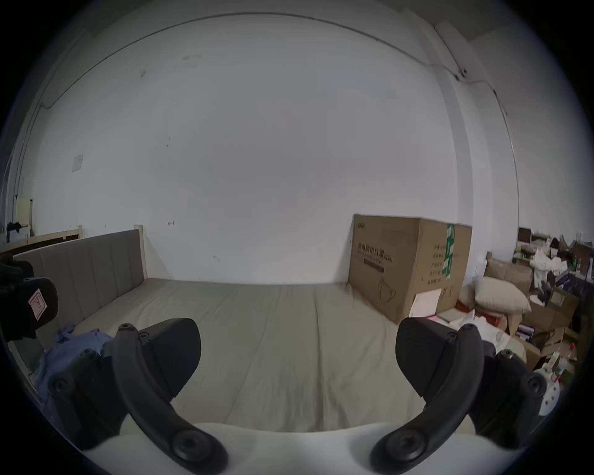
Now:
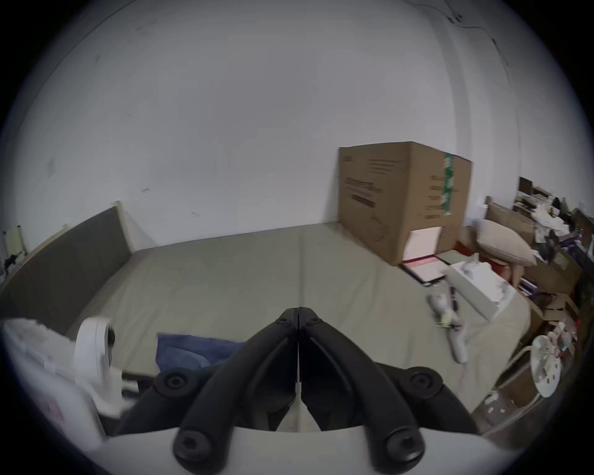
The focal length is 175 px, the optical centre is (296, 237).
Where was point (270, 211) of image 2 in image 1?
[287, 267]
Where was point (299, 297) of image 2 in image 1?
[317, 351]
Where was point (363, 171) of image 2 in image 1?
[376, 239]
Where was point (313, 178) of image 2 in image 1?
[329, 241]
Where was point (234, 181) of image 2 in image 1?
[258, 235]
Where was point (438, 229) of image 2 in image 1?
[440, 291]
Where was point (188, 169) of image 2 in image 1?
[216, 215]
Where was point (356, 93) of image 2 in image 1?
[373, 164]
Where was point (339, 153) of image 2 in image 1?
[354, 220]
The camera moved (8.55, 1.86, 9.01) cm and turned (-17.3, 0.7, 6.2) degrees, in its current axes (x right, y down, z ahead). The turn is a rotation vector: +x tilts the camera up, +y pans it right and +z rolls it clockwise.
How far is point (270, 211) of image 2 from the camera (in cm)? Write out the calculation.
Same point in image 1: (287, 267)
Lens distortion: small
Without the rotation = (287, 267) rotated by (17.3, -0.7, -6.2) degrees = (285, 215)
Parallax in x = 285 - 270 = 15 px
Pixels from centre = 285 - 296 = -11 px
Depth = (focal length * move right - pixels from centre * move ahead) / parallax = (175 * 8.55 - (-11) * 9.01) / 15 = (1496.25 - (-99.11)) / 15 = 1595.36 / 15 = 106.4 cm
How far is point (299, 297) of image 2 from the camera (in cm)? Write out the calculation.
Same point in image 1: (317, 351)
Lens distortion: too large to triangulate
Estimated depth ≈ 53.1 cm
